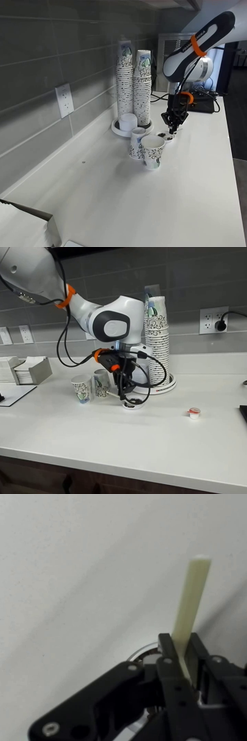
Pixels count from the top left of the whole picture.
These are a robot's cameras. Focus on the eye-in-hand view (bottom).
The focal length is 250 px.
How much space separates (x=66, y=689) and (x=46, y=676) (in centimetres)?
2.3

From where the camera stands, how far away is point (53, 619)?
0.22 metres

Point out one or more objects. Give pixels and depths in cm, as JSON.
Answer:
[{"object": "white spoon", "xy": [193, 593], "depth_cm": 14.2}]

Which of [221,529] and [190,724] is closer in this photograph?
[190,724]

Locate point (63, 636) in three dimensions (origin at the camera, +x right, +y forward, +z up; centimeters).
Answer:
(-5.2, 21.9, -1.6)

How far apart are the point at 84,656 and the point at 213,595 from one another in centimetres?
12.8

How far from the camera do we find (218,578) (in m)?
0.22

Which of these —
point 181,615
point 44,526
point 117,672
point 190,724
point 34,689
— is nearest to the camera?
point 190,724

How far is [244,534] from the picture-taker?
0.22m

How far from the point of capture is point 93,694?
0.10 meters

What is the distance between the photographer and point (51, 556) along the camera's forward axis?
0.21 meters

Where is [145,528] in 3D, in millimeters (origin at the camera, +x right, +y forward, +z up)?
(18, 209, 74)

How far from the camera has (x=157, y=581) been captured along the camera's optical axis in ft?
0.72

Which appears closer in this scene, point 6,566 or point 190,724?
point 190,724

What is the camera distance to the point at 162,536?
212mm

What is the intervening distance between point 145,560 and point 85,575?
0.05 metres

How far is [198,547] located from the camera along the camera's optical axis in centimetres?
21.7

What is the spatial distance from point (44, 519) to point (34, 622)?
0.08 metres
